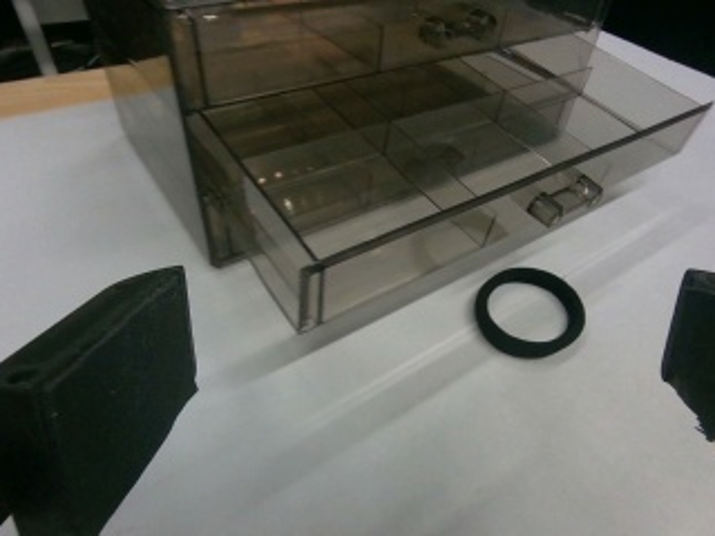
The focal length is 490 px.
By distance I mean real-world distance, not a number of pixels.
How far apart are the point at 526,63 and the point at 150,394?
0.237m

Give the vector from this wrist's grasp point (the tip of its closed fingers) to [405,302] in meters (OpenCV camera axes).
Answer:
(0.005, 0.007, 0.093)

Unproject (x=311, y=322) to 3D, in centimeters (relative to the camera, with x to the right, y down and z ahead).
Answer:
(-1.4, 1.7, 15.0)

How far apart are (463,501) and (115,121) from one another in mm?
280

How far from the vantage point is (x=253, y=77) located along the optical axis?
16.9 centimetres

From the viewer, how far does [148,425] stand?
0.250ft

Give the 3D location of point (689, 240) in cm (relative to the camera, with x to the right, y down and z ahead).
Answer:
(17.6, -1.5, 24.6)

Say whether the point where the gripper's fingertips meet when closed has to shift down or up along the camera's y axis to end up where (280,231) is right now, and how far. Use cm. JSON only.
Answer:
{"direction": "up", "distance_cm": 1.9}

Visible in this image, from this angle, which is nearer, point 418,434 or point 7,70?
point 418,434

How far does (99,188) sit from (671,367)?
0.255 metres

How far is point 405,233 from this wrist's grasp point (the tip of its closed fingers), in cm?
3.7

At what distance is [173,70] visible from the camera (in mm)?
153

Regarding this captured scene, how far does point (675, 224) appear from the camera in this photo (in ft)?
0.841

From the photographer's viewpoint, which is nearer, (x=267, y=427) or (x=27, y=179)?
(x=267, y=427)

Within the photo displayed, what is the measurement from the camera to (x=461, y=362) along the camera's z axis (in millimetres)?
185

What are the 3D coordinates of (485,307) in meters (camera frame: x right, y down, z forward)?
(0.054, 0.016, 0.199)

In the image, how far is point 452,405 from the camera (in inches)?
6.77

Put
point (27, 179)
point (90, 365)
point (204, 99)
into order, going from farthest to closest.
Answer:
point (27, 179) > point (204, 99) > point (90, 365)

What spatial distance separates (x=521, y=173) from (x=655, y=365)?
0.431 ft

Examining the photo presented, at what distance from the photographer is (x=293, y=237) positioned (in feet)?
0.455

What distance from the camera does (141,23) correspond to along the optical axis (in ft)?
0.538

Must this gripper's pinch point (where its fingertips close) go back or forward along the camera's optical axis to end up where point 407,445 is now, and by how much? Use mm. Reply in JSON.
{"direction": "forward", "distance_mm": 48}

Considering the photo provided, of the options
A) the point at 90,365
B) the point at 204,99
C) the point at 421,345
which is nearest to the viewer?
the point at 90,365

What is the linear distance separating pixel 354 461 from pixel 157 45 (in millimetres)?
147

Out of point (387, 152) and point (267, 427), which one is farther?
point (387, 152)

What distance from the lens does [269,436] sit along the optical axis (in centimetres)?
16.1

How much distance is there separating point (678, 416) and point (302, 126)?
0.590ft
